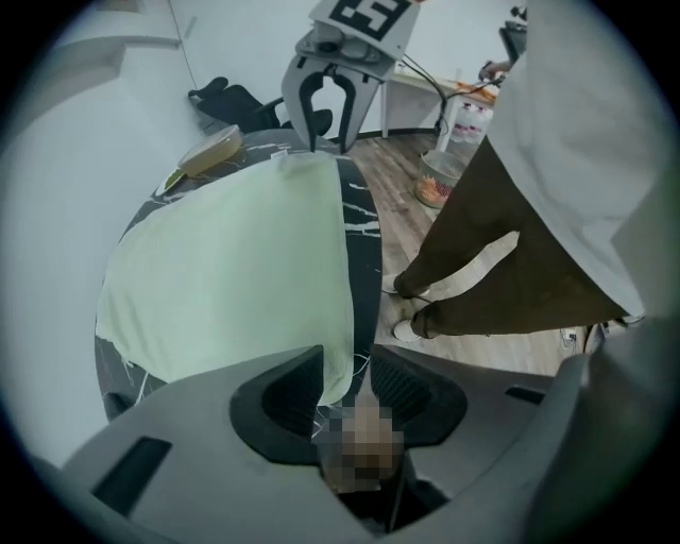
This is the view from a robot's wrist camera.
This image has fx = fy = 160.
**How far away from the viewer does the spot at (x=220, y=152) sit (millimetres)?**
Around 252 millimetres.

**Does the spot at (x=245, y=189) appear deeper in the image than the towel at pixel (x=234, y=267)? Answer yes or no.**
Yes

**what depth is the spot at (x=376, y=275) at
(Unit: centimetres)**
Its depth is about 13.3 centimetres.

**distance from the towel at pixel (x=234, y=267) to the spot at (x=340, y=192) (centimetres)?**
roughly 14.2 centimetres

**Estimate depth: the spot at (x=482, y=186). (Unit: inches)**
Roughly 7.9 inches from the viewpoint.

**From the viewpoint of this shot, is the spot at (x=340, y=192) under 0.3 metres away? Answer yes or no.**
Yes

